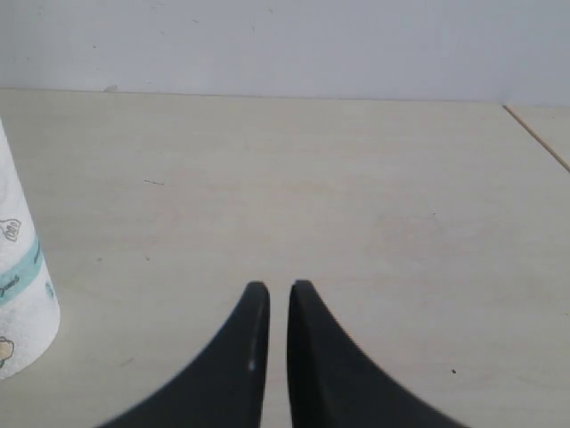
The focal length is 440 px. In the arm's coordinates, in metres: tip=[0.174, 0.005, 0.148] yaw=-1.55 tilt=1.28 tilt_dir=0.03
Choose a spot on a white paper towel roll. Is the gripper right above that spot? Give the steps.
White paper towel roll: at (18, 286)
Where the gripper would land: below the picture
Error right in the picture ≈ -0.156 m
Error up in the picture ≈ 0.101 m
Picture right, in the arm's axes = (cos(yaw), sin(yaw)) = (cos(-1.55), sin(-1.55)) = (0.021, -1.000)
Picture up, in the arm's axes = (-sin(yaw), cos(yaw)) = (1.000, 0.021)
Move = error right * picture right + error up * picture up = -0.156 * (0.021, -1.000) + 0.101 * (1.000, 0.021) = (0.098, 0.158) m
Target = tip + move = (0.174, 0.005) + (0.098, 0.158) = (0.272, 0.163) m
Length of the move = sqrt(0.098^2 + 0.158^2) = 0.186 m
Lined up (within 0.02 m)? 0.186 >= 0.02, so no
